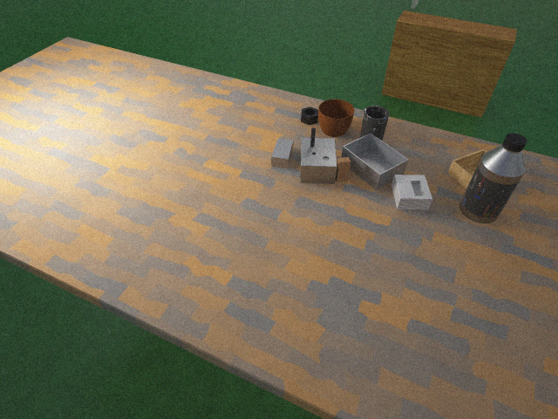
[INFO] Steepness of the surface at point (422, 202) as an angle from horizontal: 88 degrees
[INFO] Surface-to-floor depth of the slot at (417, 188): 1.0cm
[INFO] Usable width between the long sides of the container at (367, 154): 7.2cm
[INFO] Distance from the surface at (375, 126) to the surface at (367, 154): 6.0cm
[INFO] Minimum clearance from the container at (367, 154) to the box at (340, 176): 2.2cm
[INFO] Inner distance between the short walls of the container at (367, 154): 9.9cm
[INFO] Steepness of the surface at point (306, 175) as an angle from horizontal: 90 degrees
